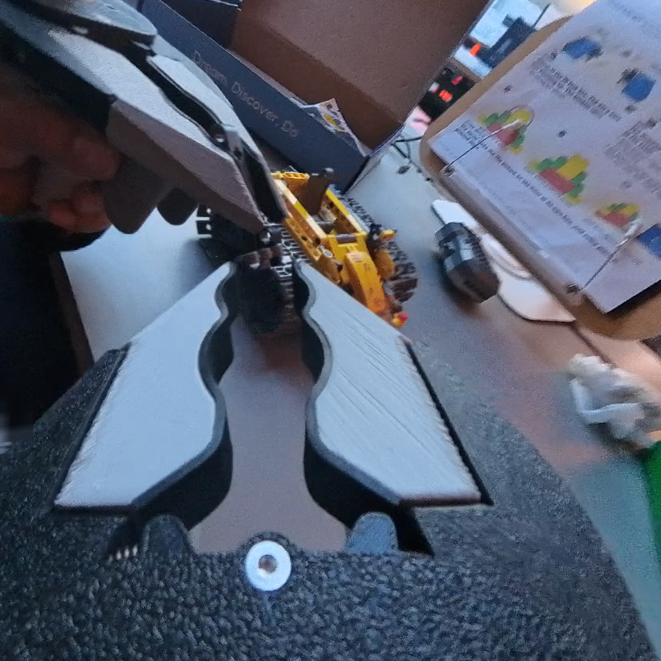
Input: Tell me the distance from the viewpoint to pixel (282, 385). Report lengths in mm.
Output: 266 millimetres
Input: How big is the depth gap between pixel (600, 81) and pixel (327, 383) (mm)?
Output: 389 millimetres
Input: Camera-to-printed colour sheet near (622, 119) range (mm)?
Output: 467 millimetres
